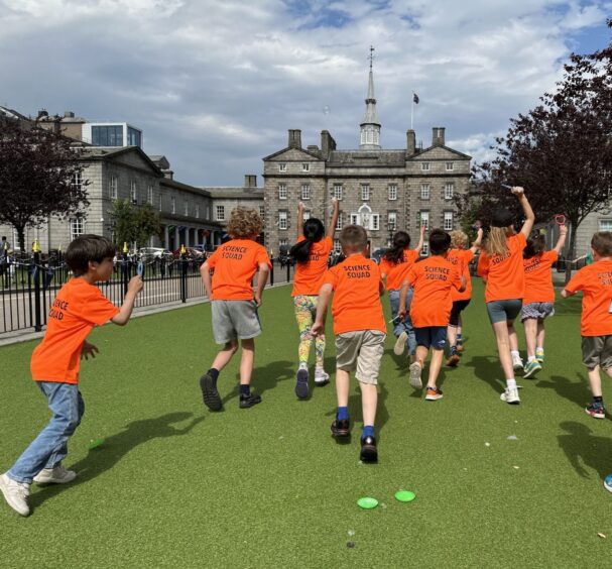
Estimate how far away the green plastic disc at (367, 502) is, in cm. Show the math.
Endpoints: (356, 503), (378, 503)
Actual span ≈ 12.8 cm
Span in the image = 378 - 356 = 22 px
Focal length ≈ 520 px
Depth = focal length * actual span / span in the image = 520 * 12.8 / 22 = 302.5 cm
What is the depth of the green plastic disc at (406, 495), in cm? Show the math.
Endpoints: (394, 495), (415, 497)
Actual span ≈ 12.6 cm
Span in the image = sqrt((415 - 394)^2 + (497 - 495)^2) = 21 px
Depth = focal length * actual span / span in the image = 520 * 12.6 / 21 = 312.0 cm
